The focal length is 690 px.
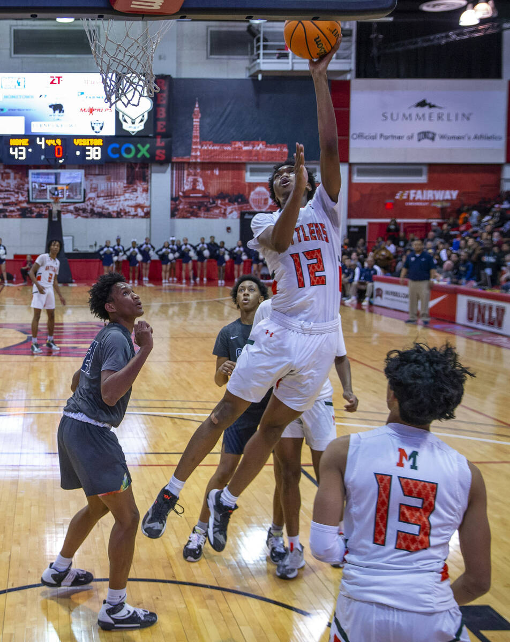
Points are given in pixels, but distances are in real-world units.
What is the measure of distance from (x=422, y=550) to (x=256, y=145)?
27.5 m

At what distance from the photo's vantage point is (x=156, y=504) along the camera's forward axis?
3.56 m

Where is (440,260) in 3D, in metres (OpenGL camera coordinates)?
(5.72, 1.87, -21.22)

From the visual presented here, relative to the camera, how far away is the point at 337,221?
12.6ft

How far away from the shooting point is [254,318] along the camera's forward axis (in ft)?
14.5

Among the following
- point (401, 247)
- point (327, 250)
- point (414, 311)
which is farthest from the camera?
point (401, 247)

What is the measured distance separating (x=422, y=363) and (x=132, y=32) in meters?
3.45

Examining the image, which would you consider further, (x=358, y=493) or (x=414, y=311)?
(x=414, y=311)

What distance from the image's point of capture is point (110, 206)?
93.5ft

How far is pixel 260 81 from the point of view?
2800cm

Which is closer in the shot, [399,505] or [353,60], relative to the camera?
[399,505]

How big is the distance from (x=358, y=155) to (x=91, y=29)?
2443 cm

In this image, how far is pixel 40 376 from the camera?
959 centimetres

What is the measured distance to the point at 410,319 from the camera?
16.0m

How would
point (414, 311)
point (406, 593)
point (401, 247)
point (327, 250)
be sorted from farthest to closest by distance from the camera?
1. point (401, 247)
2. point (414, 311)
3. point (327, 250)
4. point (406, 593)

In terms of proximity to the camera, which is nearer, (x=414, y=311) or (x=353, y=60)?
(x=414, y=311)

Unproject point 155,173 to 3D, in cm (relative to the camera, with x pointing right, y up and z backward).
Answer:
(-412, 610, -2839)

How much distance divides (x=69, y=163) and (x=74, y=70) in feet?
12.5

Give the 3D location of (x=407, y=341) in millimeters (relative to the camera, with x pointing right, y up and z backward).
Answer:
(2920, -384, -13156)

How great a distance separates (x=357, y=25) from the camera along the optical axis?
27.4 meters

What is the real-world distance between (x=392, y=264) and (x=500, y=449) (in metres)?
15.7

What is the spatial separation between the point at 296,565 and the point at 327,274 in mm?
1804

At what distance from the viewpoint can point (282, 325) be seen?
366 cm
